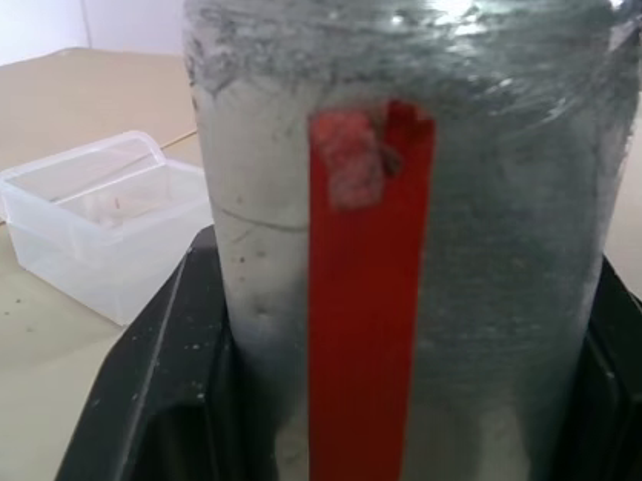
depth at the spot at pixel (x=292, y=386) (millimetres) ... 64
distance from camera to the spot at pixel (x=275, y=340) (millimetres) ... 62
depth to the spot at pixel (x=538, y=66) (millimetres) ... 53
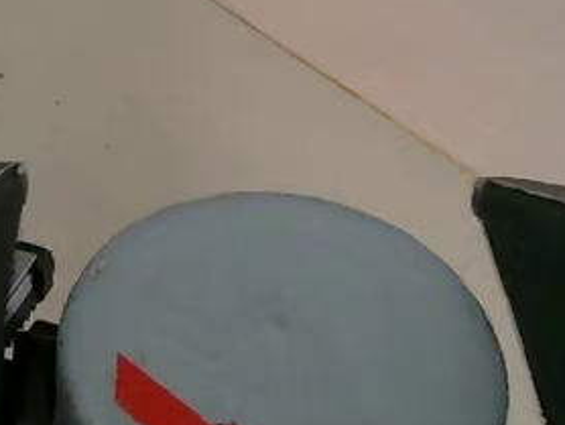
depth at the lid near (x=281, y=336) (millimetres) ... 85
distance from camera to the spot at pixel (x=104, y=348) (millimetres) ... 79
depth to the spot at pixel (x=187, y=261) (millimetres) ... 89
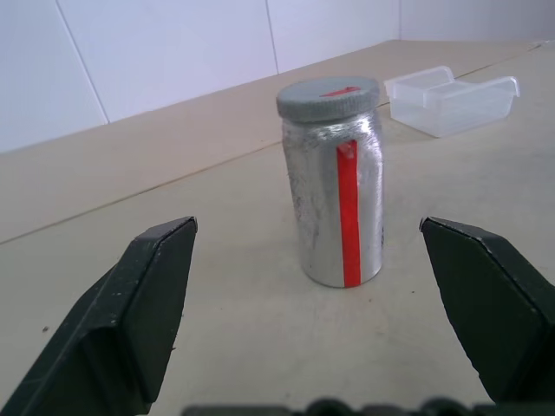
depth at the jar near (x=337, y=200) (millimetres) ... 164
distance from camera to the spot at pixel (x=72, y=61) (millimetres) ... 615
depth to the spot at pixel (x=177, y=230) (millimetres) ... 87
